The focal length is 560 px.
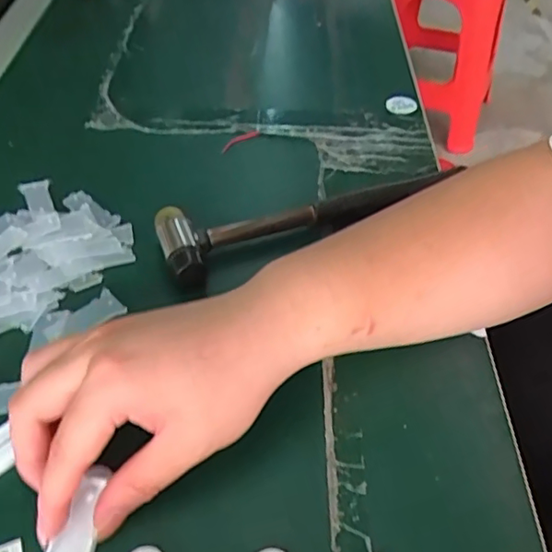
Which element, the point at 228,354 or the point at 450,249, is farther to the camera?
the point at 450,249

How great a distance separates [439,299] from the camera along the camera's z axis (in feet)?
0.977

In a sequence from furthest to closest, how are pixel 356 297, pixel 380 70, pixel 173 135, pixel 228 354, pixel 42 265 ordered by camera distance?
pixel 380 70 → pixel 173 135 → pixel 42 265 → pixel 356 297 → pixel 228 354

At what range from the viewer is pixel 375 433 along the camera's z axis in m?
0.297

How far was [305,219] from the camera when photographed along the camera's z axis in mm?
396

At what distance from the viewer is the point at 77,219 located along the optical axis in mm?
400

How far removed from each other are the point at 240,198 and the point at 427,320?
0.255 meters

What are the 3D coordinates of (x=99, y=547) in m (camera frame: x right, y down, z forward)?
(-0.082, 0.126, 0.253)

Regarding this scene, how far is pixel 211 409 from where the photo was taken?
25.2 centimetres

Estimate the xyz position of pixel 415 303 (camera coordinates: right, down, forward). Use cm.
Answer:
(7.3, 1.5, 29.2)

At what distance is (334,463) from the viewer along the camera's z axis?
0.923 ft

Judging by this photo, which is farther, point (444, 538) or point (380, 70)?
point (380, 70)

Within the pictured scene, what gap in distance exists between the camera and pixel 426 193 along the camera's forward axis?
1.164 feet

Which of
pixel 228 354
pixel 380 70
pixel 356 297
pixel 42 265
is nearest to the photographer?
pixel 228 354

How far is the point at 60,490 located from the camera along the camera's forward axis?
243mm

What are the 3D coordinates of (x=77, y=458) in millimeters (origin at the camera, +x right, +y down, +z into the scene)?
(-86, 80, 242)

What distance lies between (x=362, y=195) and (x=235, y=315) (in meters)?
0.184

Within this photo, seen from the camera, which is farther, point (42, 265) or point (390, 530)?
point (42, 265)

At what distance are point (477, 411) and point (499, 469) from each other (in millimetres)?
33

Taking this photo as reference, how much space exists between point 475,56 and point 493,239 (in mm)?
1530

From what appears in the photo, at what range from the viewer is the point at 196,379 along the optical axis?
0.247 meters

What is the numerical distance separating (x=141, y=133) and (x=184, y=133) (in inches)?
1.44

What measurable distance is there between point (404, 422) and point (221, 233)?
0.171 meters
